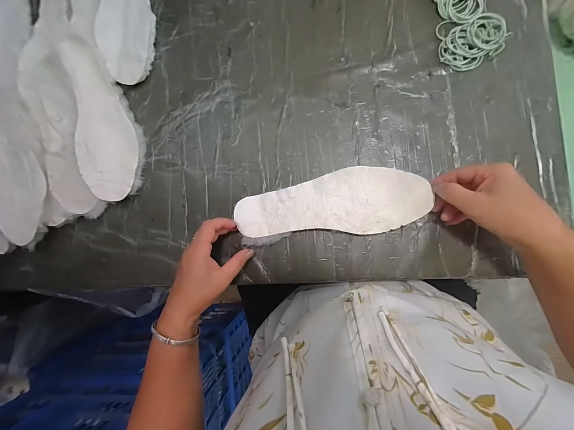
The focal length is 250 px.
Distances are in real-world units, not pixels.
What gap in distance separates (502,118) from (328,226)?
0.274m

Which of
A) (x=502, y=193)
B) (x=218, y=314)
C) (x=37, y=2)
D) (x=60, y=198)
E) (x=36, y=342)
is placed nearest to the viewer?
(x=502, y=193)

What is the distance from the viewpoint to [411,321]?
23.2 centimetres

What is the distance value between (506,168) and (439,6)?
0.844ft

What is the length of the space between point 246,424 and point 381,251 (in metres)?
0.254

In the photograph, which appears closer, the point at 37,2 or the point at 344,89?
the point at 344,89

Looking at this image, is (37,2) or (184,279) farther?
(37,2)

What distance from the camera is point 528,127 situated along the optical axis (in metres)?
0.323

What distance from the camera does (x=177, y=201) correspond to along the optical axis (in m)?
0.408

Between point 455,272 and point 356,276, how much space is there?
0.420ft

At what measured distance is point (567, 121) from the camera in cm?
36.8

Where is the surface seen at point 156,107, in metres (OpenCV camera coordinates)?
(-0.226, -0.186, 0.428)

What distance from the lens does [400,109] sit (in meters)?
0.358

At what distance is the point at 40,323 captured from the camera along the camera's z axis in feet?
2.263

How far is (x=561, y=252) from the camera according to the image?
0.234m

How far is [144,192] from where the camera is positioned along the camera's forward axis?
0.415 meters

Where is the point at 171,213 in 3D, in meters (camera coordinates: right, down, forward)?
(-0.190, -0.002, 0.408)

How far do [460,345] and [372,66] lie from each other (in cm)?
36.7

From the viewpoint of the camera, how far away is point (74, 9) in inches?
17.44

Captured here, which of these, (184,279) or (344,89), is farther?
(344,89)

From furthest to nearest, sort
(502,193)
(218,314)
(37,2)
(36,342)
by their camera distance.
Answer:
(218,314) → (36,342) → (37,2) → (502,193)

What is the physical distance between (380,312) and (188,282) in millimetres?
222

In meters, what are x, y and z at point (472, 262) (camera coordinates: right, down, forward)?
(0.246, 0.064, 0.327)
